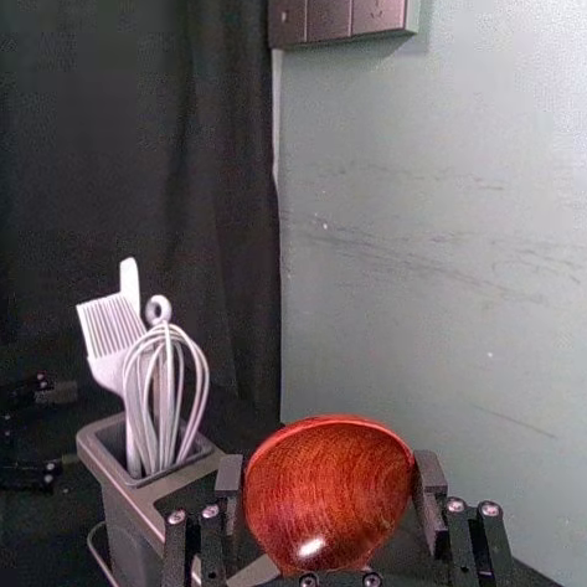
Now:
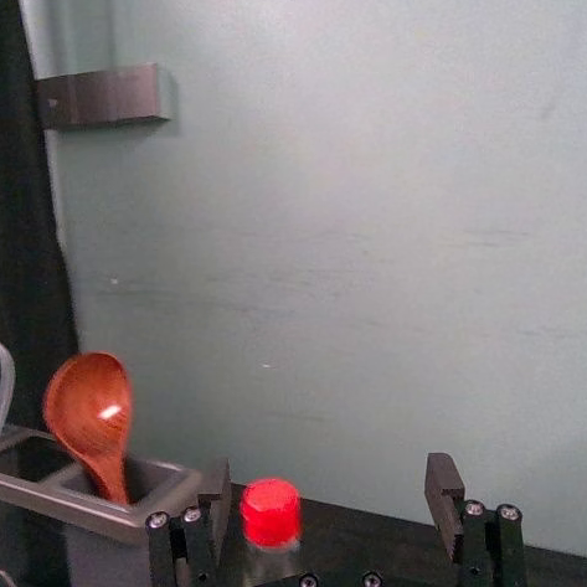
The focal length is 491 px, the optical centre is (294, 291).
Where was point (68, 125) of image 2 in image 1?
[298, 43]
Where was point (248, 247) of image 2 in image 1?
[495, 206]
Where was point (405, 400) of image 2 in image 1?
out of view
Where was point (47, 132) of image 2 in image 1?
[274, 51]
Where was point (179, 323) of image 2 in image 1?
[390, 283]
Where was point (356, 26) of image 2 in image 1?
out of view
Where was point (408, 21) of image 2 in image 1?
out of view
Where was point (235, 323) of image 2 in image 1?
[459, 296]
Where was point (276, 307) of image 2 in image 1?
[518, 287]
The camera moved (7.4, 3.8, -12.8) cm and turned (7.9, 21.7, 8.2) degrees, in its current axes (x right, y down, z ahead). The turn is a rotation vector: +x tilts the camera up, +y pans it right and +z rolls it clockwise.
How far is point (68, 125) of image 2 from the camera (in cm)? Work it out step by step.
Match in image 1: (298, 43)
Lens distortion: small
With the camera's turn undone = (298, 43) rotated by (-7.9, -21.7, -8.2) degrees = (76, 122)
Parallax in x = 76 − 68 = 8 px, too small to triangulate
Estimated depth ≈ 90.6 cm
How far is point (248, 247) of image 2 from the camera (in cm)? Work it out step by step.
Match in image 1: (495, 206)
Lens distortion: small
With the camera's turn undone = (495, 206) rotated by (-7.9, -21.7, -8.2) degrees = (290, 266)
Parallax in x = 290 − 248 = 42 px
Pixels from centre = 290 − 294 = -4 px
Depth = (focal length × move right − pixels from centre × move ahead) ÷ parallax = (491 × 7.4 − (-4) × (-12.8)) ÷ 42 = (3633.4 − 51.2) ÷ 42 = 3582.2 ÷ 42 = 85.3 cm
